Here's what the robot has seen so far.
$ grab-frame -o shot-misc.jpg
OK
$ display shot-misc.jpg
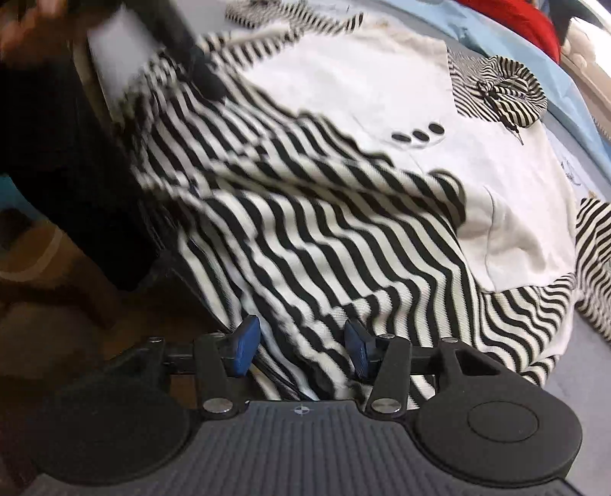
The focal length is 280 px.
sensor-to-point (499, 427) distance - 4.2 cm
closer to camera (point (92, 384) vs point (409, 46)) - Point (92, 384)
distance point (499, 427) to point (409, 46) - 58.7 cm
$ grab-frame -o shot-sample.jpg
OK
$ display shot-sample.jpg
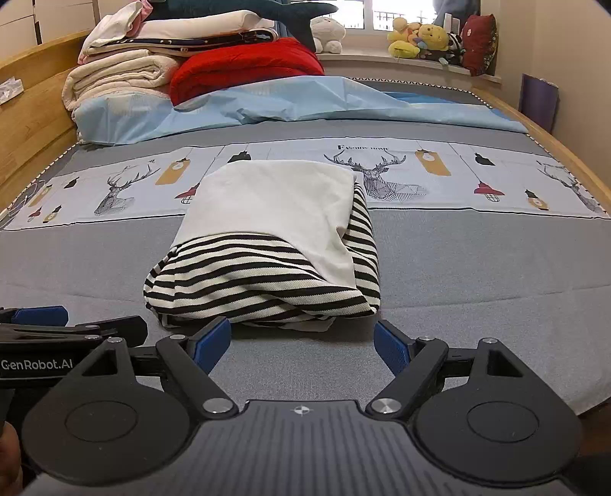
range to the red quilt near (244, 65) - 79.8 cm
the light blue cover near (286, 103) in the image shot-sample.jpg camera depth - 82.6 cm
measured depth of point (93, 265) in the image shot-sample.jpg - 43.8 cm
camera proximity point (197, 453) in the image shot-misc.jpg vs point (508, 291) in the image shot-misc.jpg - Point (197, 453) in the image shot-misc.jpg
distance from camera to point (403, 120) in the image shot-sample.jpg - 83.3 cm
